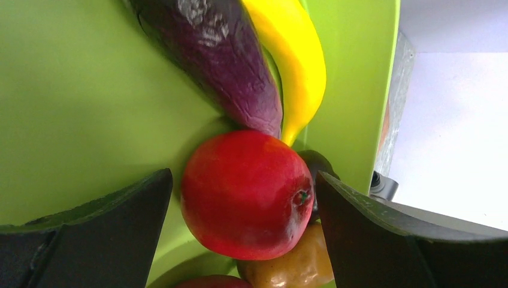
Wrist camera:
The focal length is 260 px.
What is the separation between the fingertips and the red apple seen at (247, 189), in inches? Reply in plain English.
Looks like 0.8 inches.
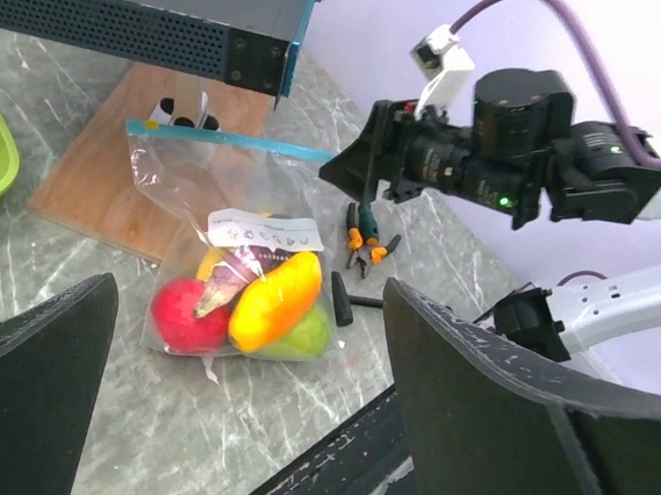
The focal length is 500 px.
What is the separation between the fingertips and the red apple seen at (194, 337), in inches? Reply in plain English.
Looks like 12.7 inches.
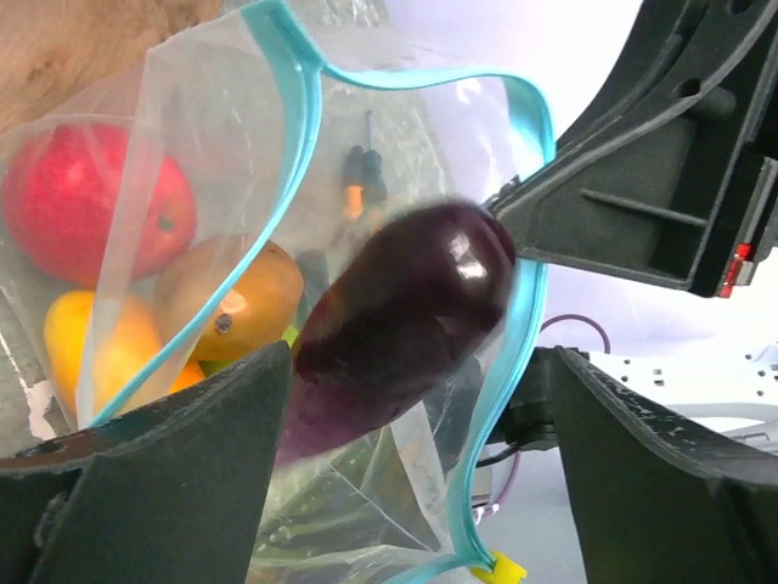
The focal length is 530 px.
What is the separation between the fingertips and the red apple seen at (62, 179), in inches? Reply in plain English.
Looks like 7.3 inches.
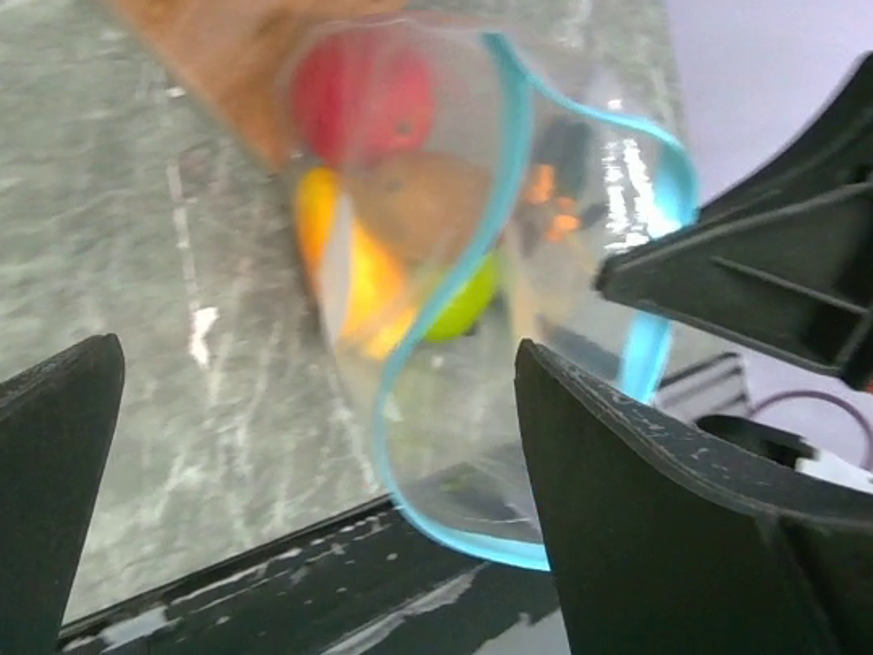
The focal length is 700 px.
What is the separation between the fingertips and the red apple seen at (361, 78), in inches? Reply in plain English.
Looks like 9.8 inches.
